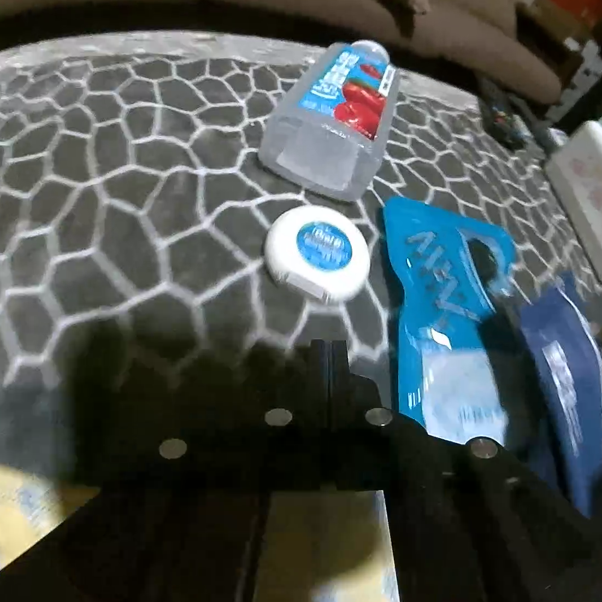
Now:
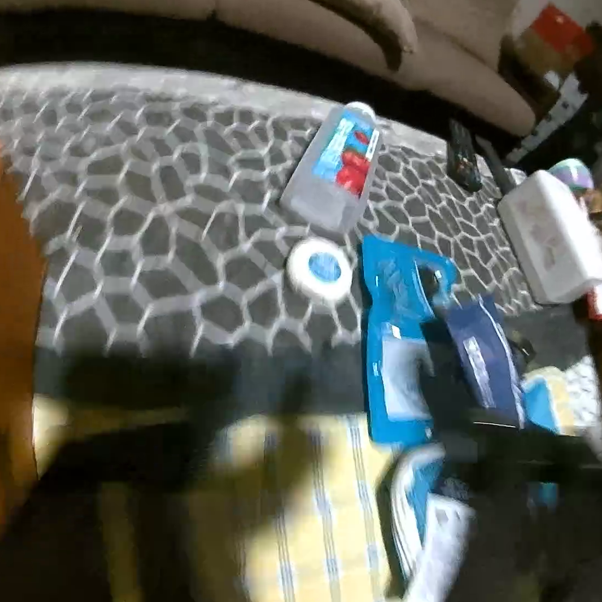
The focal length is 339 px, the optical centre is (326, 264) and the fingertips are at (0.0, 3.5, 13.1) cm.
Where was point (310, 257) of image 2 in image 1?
[301, 229]
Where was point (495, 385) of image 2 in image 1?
[584, 408]
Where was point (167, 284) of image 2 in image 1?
[86, 286]
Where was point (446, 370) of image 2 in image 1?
[513, 393]
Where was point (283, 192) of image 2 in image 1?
[262, 141]
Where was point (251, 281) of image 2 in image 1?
[210, 276]
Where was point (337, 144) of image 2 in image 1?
[337, 76]
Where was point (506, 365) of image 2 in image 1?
[597, 376]
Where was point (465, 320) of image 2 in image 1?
[543, 317]
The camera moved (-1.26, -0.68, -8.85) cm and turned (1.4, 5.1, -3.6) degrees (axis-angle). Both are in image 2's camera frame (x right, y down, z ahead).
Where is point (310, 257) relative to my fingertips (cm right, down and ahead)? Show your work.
In image 1: (301, 229)
Lens distortion: small
With the camera's turn undone = (301, 229) rotated by (-1.4, -5.1, 3.6) degrees = (273, 235)
Disparity in x = 273 - 310 = -37 px
Pixels from centre = 273 - 326 = -53 px
Depth = (focal length * move right - pixels from centre * move ahead) / disparity = (339 * (-1.26) - (-53) * (-8.85)) / (-37) = (-427.14 - 469.05) / (-37) = -896.19 / (-37) = 24.2 cm
Right of the camera = (x - centre x) * depth / focal length = (310 - 326) * 24.2 / 339 = -1.1 cm
Down from the camera = (y - centre y) * depth / focal length = (257 - 264) * 24.2 / 339 = -0.5 cm
From the fingertips = (right, down, depth) - fingertips = (-1.1, -0.5, 24.2) - (0.0, 3.5, 13.1) = (-1.1, -4.0, 11.1) cm
Between the fingers? no
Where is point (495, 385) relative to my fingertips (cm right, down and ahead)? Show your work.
In image 1: (584, 408)
Lens distortion: too large to triangulate
Estimated depth ~ 22.7 cm
Right of the camera ~ 13.2 cm
Down from the camera ~ 9.4 cm
From the fingertips = (right, down, depth) - fingertips = (13.2, 9.4, 22.7) - (0.0, 3.5, 13.1) = (13.2, 5.9, 9.6) cm
Between the fingers? no
